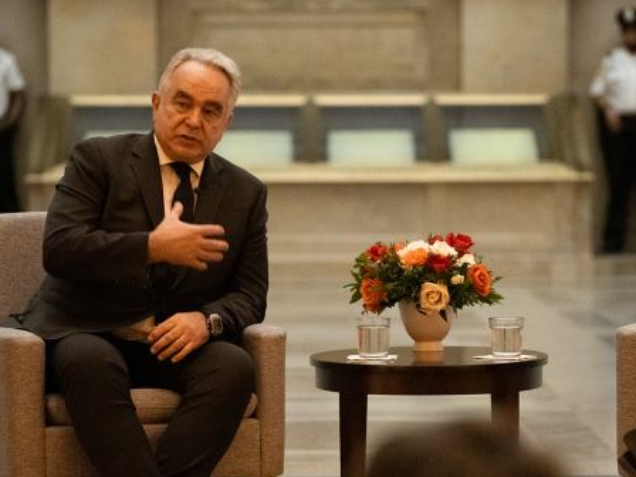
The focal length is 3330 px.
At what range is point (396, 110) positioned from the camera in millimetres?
25220

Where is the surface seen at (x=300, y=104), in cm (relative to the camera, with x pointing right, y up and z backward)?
(-13, 101, -2516)

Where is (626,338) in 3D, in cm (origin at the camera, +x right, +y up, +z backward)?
(80, -26, -856)

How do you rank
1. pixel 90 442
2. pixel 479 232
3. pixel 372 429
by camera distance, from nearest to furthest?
pixel 90 442, pixel 372 429, pixel 479 232

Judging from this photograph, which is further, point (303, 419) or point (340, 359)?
point (303, 419)

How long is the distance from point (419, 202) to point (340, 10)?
374 centimetres

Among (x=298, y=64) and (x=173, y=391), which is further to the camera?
(x=298, y=64)

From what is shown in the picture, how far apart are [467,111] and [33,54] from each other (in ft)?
12.1

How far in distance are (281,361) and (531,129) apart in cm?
1683

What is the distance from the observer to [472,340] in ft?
54.6

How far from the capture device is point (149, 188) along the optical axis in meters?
8.65

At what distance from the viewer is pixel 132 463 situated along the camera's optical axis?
793 centimetres

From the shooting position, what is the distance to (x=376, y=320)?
8.84 meters

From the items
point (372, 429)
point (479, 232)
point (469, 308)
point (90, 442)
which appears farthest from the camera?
point (479, 232)

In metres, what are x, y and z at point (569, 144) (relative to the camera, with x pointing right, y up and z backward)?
(1.88, 0.70, -24.76)

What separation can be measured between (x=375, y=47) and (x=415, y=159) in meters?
2.63

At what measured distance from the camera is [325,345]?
16.4 m

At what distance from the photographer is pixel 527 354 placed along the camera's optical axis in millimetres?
9086

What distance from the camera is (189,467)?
8073 millimetres

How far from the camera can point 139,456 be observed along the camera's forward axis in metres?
7.95

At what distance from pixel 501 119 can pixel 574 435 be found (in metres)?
13.3

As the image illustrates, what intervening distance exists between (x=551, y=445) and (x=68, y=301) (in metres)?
3.30

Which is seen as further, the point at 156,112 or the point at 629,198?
the point at 629,198
